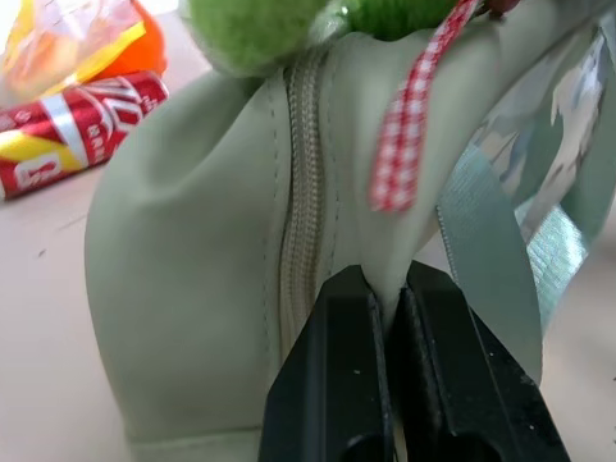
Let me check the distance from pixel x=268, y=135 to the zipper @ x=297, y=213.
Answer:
The estimated distance from the zipper @ x=297, y=213 to pixel x=268, y=135 is 0.7 inches.
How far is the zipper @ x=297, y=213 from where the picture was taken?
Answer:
The depth of the zipper @ x=297, y=213 is 4.2 inches.
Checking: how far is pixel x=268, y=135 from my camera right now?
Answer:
From where the picture was taken, pixel x=268, y=135 is about 4.0 inches away.
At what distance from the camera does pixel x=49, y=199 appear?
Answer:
The estimated depth of pixel x=49, y=199 from the camera is 14.1 inches.
